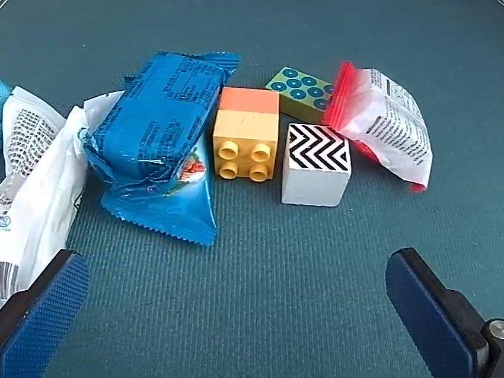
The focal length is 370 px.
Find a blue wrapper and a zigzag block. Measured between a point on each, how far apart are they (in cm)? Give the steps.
Blue wrapper: at (159, 133), depth ≈ 15.8 cm
Zigzag block: at (316, 165), depth ≈ 16.7 cm
Offset in the image plane ≈ 7.2 cm
Depth offset = 16.7 − 15.8 = 0.9 cm
Total distance = √(offset in the image plane² + depth offset²) = √(7.2² + 0.9²) = 7.3 cm
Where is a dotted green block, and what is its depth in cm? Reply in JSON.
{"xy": [299, 91], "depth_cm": 22.6}
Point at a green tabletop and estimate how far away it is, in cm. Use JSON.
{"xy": [296, 13], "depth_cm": 32.9}
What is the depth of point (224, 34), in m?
0.300
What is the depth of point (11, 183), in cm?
14.0
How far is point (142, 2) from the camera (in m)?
0.346
